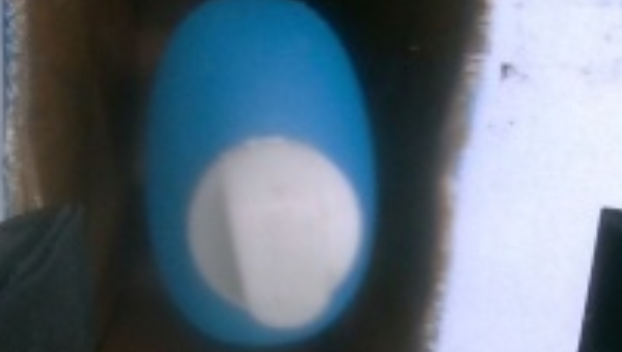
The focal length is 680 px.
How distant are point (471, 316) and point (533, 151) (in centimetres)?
8.8

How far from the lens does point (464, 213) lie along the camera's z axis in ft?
1.10

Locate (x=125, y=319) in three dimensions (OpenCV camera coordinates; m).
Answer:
(-0.072, 0.056, 0.257)

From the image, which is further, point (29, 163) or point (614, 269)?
point (29, 163)

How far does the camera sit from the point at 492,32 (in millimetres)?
325

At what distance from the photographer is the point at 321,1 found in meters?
0.31

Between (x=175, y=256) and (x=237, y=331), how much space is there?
2.0 cm

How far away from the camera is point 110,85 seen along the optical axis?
0.768 ft

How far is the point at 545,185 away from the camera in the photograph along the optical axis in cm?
34.0

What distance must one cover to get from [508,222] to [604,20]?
0.348 ft

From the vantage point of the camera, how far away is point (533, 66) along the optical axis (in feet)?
1.08

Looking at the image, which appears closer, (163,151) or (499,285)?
(163,151)

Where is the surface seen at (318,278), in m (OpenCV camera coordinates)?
(0.001, 0.019, 0.123)

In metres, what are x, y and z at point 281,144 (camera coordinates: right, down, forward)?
(-0.006, -0.006, 0.127)

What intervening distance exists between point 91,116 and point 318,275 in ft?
0.37

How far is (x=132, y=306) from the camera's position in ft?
0.88

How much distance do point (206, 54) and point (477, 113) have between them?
0.21m

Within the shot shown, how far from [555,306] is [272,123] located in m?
0.27

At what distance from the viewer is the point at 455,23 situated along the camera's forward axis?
0.518 ft

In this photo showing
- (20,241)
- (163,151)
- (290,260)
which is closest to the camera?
(20,241)

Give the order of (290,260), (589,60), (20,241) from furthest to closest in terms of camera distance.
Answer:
(589,60)
(290,260)
(20,241)

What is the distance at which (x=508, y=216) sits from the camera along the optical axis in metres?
0.34

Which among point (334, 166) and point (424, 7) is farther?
point (424, 7)
